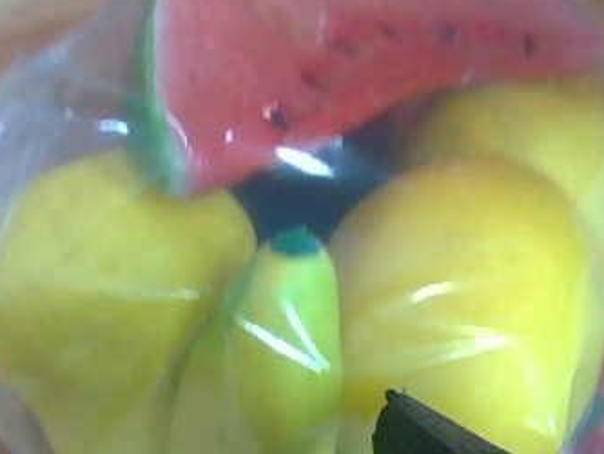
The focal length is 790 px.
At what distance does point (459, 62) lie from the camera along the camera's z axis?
215 mm

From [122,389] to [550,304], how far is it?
0.091m

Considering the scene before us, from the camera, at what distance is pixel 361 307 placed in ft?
0.535

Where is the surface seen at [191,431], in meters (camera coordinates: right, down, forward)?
(-0.022, 0.041, 0.154)

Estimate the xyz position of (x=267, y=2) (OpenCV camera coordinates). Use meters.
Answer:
(-0.009, -0.050, 0.185)

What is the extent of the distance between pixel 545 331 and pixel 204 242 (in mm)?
73

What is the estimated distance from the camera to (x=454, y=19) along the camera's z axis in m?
0.218

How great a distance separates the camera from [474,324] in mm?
166

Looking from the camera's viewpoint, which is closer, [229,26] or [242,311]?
[242,311]

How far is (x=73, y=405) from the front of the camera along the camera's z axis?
0.156 m

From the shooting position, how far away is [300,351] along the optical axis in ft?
0.481

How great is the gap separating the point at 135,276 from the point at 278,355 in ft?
0.104

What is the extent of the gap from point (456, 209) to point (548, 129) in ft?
0.184

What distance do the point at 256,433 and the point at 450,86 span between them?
106 millimetres

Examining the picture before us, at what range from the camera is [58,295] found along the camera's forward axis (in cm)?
14.8

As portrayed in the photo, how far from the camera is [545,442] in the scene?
0.542 ft

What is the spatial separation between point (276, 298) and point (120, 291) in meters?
0.031

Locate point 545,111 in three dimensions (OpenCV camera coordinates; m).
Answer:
(0.062, -0.029, 0.224)

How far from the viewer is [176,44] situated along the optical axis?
0.166 meters
